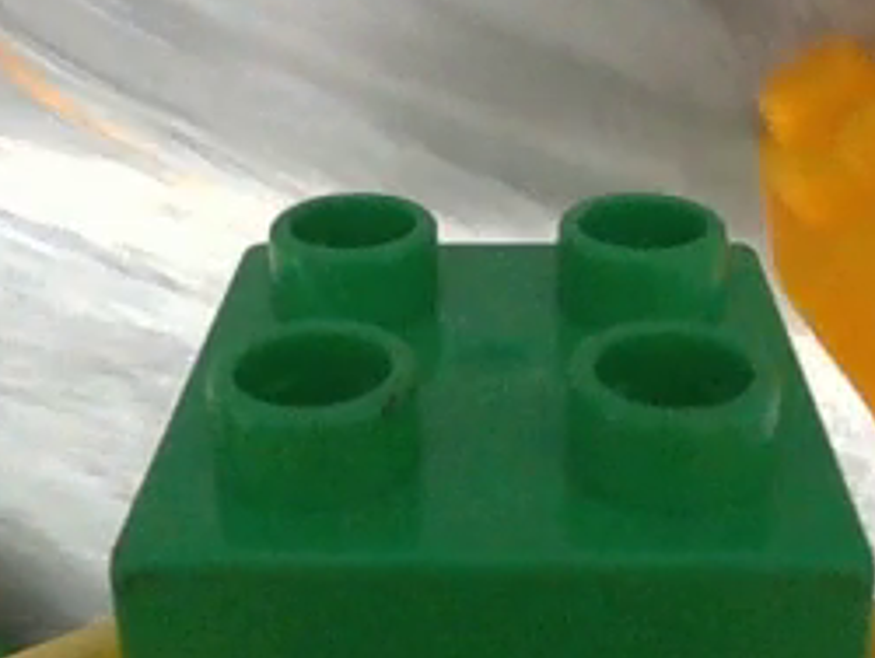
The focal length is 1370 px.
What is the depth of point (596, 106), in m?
0.125
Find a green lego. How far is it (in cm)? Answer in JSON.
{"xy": [498, 568], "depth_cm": 5.4}
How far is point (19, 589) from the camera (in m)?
0.152
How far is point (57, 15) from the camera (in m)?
0.129
